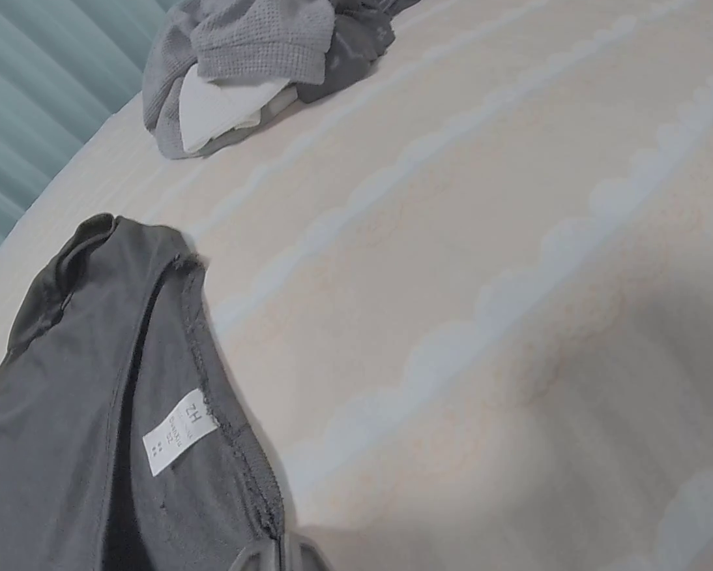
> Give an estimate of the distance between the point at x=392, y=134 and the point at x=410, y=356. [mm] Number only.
123
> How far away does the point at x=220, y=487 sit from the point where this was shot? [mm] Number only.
88
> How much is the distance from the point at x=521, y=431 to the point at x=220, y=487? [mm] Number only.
91
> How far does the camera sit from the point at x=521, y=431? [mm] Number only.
81
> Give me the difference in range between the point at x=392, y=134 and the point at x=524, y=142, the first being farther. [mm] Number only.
34
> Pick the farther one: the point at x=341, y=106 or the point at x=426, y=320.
point at x=341, y=106
